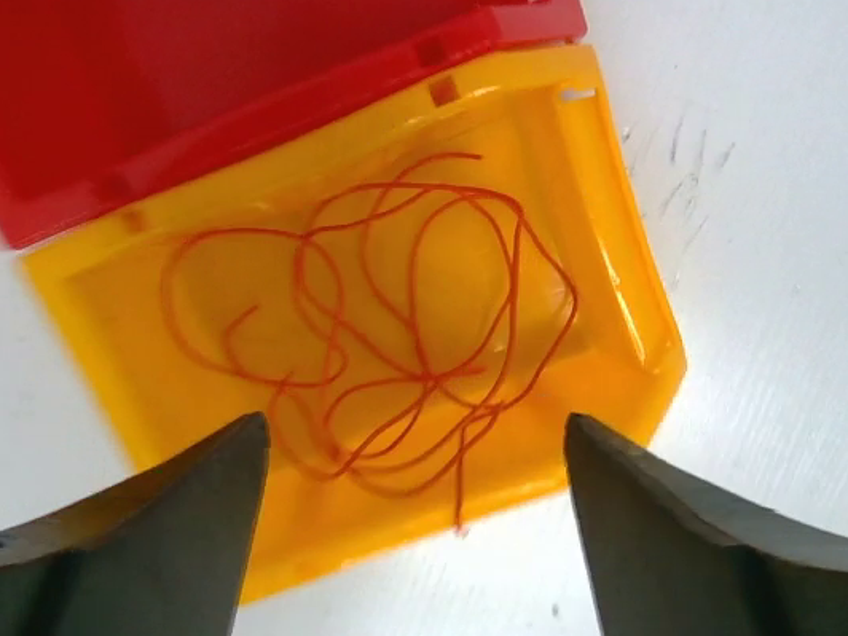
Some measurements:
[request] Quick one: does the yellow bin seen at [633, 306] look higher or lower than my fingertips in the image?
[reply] higher
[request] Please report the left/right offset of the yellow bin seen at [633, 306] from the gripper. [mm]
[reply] right by 73 mm
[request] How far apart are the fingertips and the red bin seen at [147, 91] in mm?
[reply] about 167 mm
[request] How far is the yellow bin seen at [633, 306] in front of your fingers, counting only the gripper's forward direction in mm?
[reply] about 64 mm
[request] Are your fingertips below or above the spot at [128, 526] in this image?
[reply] above
